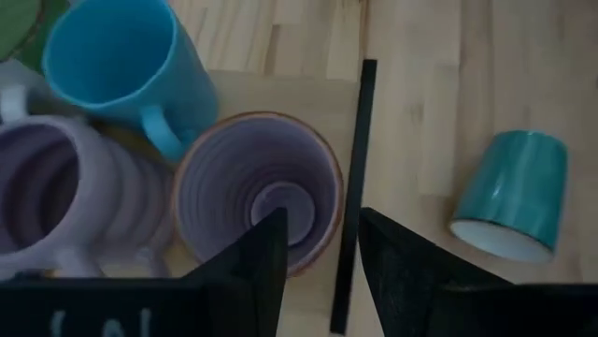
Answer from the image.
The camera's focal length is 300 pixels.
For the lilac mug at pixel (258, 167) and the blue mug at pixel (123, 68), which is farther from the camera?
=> The blue mug, by depth.
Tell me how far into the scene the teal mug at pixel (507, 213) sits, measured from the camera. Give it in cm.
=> About 28.3 cm from the camera.
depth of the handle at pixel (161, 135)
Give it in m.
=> Maybe 0.179 m.
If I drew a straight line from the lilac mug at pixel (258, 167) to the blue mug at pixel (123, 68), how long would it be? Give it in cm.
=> That's roughly 14.0 cm.
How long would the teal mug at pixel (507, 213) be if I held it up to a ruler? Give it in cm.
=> It's about 14.2 cm long.
